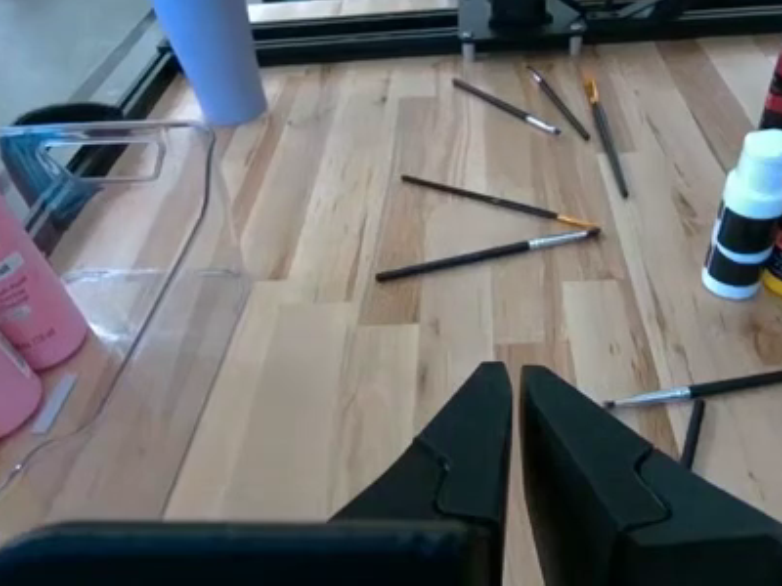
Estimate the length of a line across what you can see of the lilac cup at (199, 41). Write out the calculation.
Actual size ≈ 6.7 cm
Opposite edges: (173, 51), (249, 25)
Size in the image = √((249 - 173)² + (51 - 25)²) = 80 px
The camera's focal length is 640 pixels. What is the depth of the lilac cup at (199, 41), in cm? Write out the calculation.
Depth = focal length × actual size / size in the image = 640 × 6.7 / 80 = 53.6 cm
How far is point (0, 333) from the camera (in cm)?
33.1
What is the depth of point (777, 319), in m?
0.365
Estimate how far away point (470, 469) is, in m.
0.068
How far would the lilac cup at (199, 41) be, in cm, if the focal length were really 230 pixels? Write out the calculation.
Depth = focal length × actual size / size in the image = 230 × 6.7 / 80 = 19.3 cm
